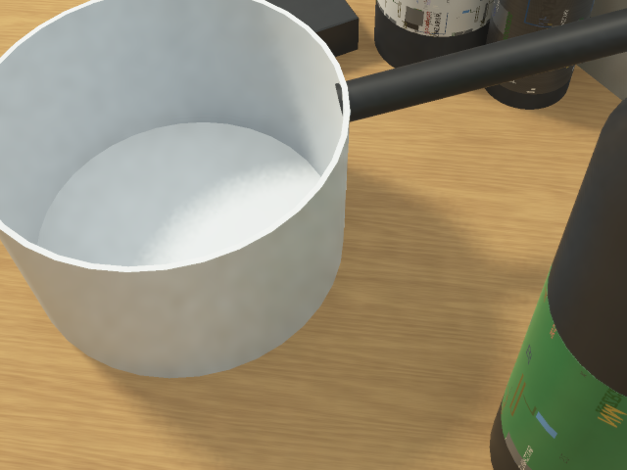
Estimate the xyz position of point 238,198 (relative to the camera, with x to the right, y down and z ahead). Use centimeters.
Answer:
(-4.8, -2.4, 55.0)

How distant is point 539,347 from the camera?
13.47 inches

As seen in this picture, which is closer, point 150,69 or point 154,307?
point 154,307

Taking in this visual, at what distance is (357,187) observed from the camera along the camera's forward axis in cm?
55.8

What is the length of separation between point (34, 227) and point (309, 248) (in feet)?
0.632

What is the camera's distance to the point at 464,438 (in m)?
0.458

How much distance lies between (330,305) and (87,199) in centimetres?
17.5

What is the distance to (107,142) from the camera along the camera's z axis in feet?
1.883

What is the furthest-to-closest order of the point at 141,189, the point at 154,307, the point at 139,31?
the point at 141,189
the point at 139,31
the point at 154,307

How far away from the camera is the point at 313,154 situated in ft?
1.813

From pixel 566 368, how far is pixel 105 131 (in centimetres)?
35.8

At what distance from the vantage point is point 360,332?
496mm

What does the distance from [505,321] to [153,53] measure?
0.888 ft

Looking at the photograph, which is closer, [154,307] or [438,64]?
[154,307]

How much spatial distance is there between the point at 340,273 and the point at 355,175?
77 millimetres

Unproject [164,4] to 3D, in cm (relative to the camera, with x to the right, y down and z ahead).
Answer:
(-8.9, -13.7, 50.9)

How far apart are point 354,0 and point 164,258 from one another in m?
0.271

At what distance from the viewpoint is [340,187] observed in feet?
1.478

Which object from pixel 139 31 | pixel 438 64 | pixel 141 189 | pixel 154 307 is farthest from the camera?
pixel 141 189

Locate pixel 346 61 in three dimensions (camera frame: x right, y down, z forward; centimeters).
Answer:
(2.4, -12.7, 62.6)

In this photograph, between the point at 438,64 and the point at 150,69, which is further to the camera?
the point at 150,69

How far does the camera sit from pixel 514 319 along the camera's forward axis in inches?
19.63

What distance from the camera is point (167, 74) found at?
553mm
